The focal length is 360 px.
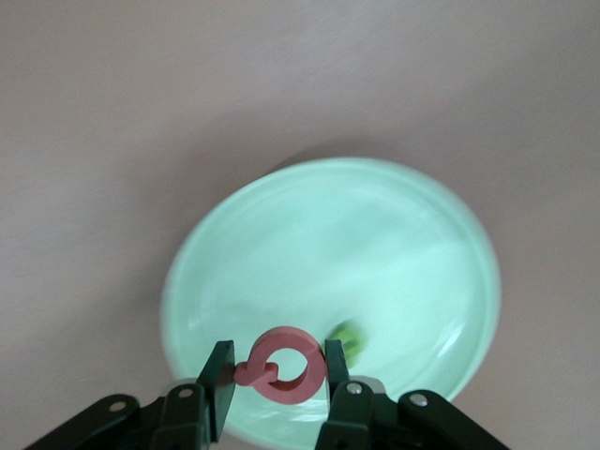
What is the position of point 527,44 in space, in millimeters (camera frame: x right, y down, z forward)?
(126, -101, 200)

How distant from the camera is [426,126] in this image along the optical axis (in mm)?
211

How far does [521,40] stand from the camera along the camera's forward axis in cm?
19.9

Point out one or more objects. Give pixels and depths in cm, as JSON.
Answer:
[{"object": "green plate", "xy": [375, 244], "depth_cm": 22.6}]

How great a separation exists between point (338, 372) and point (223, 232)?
0.11 metres

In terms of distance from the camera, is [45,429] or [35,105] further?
[45,429]

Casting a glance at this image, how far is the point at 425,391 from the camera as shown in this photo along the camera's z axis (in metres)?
0.11

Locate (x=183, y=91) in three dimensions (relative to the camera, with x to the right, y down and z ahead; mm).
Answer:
(-65, -74, 198)

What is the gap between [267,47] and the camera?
0.636 feet

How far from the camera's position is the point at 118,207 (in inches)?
8.48

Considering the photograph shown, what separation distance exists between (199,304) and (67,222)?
9.3 cm

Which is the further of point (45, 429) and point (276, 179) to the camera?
point (45, 429)

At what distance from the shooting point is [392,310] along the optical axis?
241mm

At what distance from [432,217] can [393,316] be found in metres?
0.07

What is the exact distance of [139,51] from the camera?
19.1 centimetres

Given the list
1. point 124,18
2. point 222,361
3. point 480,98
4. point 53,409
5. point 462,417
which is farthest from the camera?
point 53,409

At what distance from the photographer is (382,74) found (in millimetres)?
201

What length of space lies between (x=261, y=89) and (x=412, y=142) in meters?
0.09
